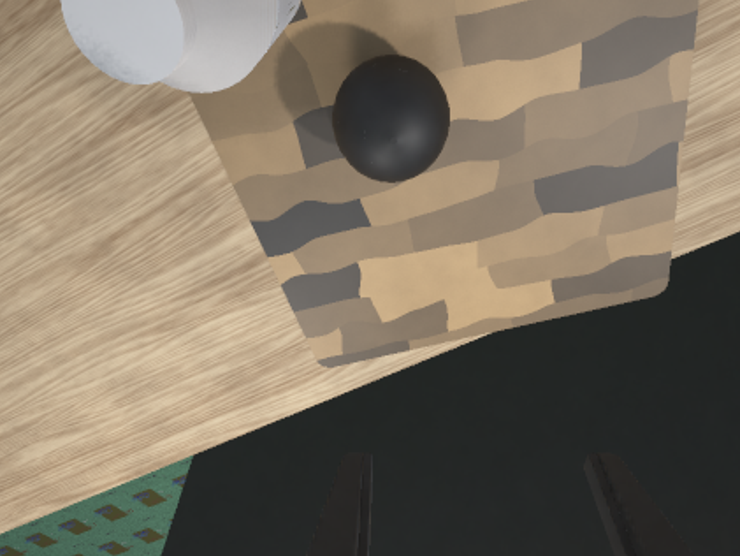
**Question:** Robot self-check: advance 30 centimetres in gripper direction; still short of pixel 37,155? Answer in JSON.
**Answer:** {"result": false}

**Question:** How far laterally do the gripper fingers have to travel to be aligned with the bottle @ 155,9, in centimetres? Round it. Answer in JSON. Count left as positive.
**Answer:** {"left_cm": 8}

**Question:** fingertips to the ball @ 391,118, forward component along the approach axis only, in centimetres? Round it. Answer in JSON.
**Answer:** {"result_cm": 19}

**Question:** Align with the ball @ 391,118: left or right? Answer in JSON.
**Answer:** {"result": "left"}

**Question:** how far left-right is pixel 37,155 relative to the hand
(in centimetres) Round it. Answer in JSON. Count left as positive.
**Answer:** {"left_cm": 25}

